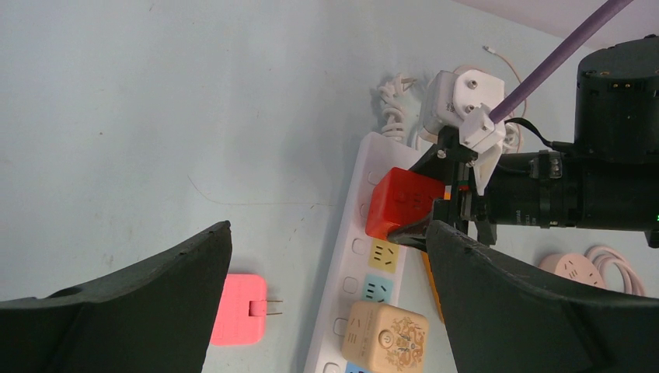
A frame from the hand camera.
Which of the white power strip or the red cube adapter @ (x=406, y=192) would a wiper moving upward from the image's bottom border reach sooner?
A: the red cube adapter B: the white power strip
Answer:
B
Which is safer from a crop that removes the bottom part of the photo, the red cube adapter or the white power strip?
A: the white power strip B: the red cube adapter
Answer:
B
